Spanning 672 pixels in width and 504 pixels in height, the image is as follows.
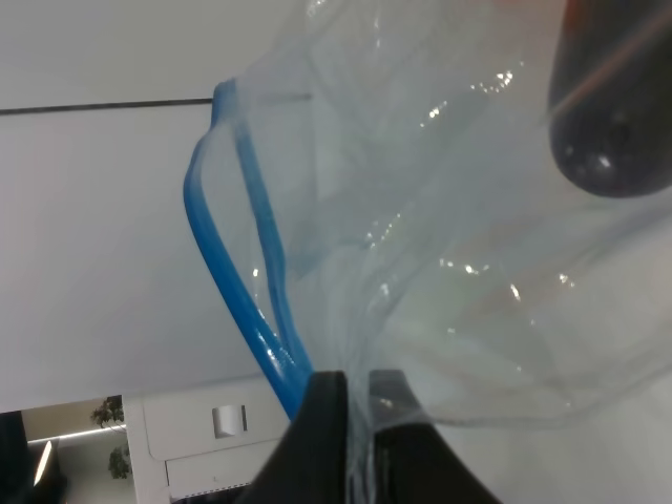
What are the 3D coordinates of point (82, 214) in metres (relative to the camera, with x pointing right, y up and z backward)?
(-0.264, 0.040, -0.666)

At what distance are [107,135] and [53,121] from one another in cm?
5.2

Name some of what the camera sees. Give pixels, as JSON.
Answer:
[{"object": "bag", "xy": [452, 264]}]

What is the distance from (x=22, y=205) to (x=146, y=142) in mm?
141

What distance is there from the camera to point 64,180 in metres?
0.650

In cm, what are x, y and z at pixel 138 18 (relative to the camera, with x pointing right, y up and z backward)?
(-18.3, 21.5, -59.0)

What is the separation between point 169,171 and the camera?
0.661m

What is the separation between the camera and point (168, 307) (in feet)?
2.376

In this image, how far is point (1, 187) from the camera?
2.113 feet

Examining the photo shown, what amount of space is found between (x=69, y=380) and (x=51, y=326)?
7.3 cm

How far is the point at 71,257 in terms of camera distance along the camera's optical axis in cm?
68.3

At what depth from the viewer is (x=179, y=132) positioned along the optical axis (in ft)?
2.122

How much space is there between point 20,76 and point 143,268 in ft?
0.731

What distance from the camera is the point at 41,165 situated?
64.3 cm

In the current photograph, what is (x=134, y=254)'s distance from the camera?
69.3 cm
